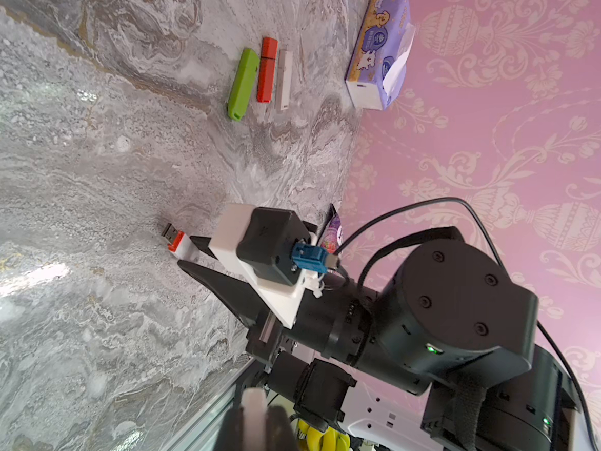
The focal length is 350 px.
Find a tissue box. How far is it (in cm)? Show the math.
Position in the image: (377, 69)
Edge pixels: (356, 44), (407, 56)
Apparent size = sqrt((407 - 356)**2 + (56 - 44)**2) = 52 px
True size ~ 7.9 cm
Depth = focal length * true size / apparent size = 350 * 7.9 / 52 = 53.2 cm
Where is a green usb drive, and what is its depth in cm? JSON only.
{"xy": [244, 83], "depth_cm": 30.7}
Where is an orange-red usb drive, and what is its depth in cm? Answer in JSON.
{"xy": [267, 54], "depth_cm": 32.8}
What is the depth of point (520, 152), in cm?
62.2
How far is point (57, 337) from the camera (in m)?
0.22
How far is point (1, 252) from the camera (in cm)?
18.0
